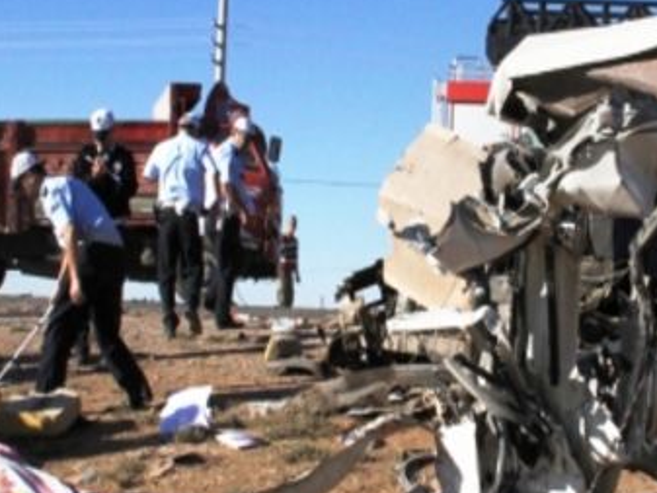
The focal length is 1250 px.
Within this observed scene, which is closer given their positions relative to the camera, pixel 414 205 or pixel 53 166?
pixel 414 205

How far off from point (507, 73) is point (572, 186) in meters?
2.29

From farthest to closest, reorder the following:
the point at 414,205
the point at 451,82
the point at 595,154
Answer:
1. the point at 451,82
2. the point at 414,205
3. the point at 595,154

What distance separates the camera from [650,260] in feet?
15.7

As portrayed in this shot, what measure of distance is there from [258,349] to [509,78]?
13.5ft

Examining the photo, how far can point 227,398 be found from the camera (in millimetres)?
8178

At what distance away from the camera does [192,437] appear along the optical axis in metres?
6.98

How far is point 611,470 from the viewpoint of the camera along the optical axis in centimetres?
466

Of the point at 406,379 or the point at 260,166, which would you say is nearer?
the point at 406,379

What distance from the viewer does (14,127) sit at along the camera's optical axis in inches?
685

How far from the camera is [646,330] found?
4.63m

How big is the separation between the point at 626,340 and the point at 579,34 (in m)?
2.16

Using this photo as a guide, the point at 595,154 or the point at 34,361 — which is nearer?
the point at 595,154

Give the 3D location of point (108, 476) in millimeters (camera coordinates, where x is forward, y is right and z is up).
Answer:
(6322, -1072, -1125)

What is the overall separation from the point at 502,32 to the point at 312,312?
14.1ft

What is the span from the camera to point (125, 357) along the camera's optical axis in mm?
7781

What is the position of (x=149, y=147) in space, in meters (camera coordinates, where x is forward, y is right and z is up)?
(16.89, -2.38, 1.34)

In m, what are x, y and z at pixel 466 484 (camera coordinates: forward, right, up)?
(4.75, 0.53, -0.90)

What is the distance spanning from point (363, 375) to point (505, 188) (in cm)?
100

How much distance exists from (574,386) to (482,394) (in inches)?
14.9

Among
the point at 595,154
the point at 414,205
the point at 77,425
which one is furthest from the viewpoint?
the point at 77,425

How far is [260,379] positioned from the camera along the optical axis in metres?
8.88

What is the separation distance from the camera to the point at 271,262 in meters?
16.5
